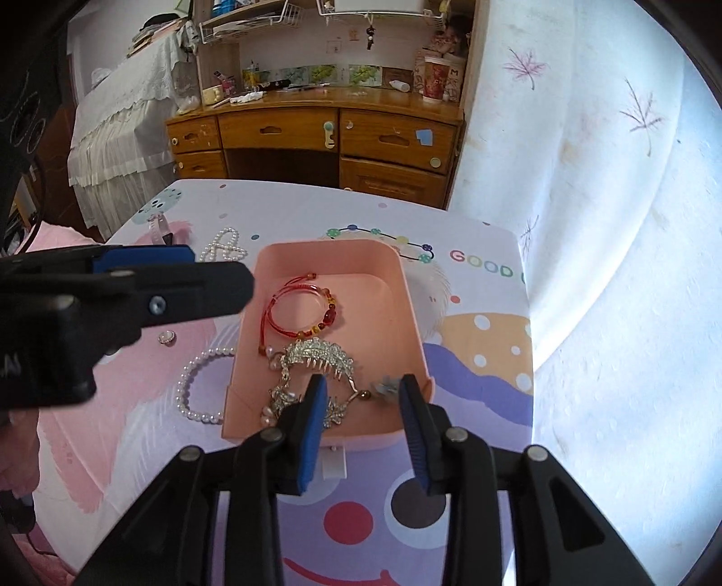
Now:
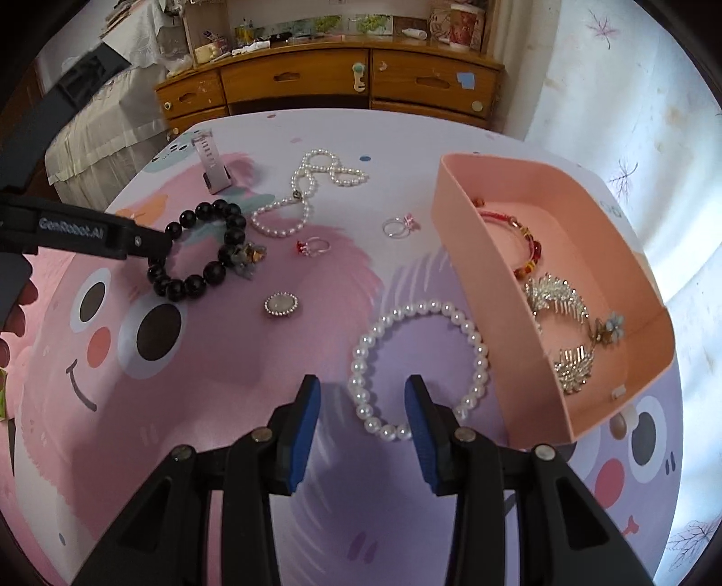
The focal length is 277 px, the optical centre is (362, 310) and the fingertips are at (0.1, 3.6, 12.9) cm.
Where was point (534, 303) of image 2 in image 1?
[289, 358]
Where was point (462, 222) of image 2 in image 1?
[253, 298]
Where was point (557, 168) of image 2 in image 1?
[385, 243]
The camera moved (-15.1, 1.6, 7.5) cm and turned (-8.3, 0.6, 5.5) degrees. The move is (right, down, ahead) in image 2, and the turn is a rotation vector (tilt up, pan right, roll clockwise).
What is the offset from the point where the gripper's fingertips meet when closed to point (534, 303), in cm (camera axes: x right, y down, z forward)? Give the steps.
Same point in image 1: (289, 358)
Lens distortion: too large to triangulate
Depth by eye ~ 13.2 cm
Right of the camera ~ 9.5 cm
Down from the camera ~ -0.4 cm
From the fingertips = (right, down, depth) - fingertips = (9.5, -0.4, 13.2) - (0.1, 3.6, 12.9) = (9.4, -4.0, 0.3) cm
If I closed now, would that point be between the fingertips? no
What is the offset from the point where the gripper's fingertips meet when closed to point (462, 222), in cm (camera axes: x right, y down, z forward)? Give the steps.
Same point in image 1: (253, 298)
Lens distortion: too large to triangulate
Depth by eye ~ 14.0 cm
Right of the camera ~ 5.5 cm
Down from the camera ~ -4.8 cm
From the fingertips = (right, down, depth) - fingertips = (5.5, -4.8, 14.0) - (0.1, 3.6, 12.9) = (5.4, -8.4, 1.1) cm
If I closed now, would that point be between the fingertips? no
